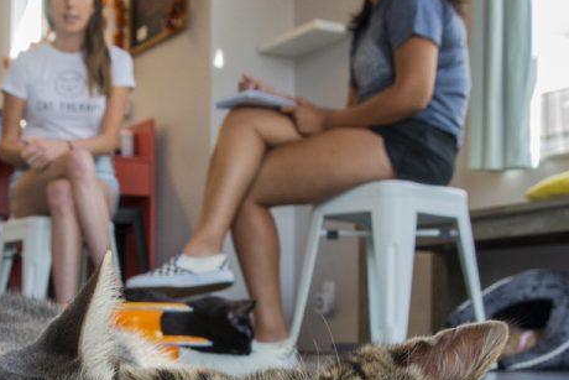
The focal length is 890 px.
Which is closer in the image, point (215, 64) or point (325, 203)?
point (325, 203)

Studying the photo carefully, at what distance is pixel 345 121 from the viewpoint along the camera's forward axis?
126 inches

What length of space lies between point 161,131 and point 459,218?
10.1 feet

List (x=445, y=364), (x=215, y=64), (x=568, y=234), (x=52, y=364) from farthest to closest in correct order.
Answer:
(x=215, y=64), (x=568, y=234), (x=445, y=364), (x=52, y=364)

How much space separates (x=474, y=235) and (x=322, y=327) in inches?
56.8

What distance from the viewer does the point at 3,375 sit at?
33.8 inches

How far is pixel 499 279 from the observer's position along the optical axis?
14.6 feet

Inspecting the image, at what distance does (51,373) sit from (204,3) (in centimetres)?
483

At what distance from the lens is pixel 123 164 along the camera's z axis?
19.3 feet

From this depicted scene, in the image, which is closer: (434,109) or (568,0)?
(434,109)

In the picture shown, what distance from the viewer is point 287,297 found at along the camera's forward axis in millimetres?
5395

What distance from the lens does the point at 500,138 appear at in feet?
13.5

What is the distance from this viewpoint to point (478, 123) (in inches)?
164

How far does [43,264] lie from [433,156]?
168cm

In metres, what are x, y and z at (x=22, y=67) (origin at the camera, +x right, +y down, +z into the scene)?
(-1.21, -0.57, 4.07)

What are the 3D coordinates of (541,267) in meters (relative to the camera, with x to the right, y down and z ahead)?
(1.19, 0.37, 4.27)

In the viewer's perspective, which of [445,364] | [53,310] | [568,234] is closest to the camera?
[445,364]

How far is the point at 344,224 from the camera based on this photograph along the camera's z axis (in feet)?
16.1

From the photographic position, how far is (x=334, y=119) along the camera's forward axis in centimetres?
326

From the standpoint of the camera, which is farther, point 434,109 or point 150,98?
point 150,98

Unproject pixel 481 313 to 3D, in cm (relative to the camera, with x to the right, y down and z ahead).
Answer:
(70, 44, 325)

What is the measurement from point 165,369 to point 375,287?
192 centimetres

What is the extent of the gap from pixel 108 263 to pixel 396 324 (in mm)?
2279
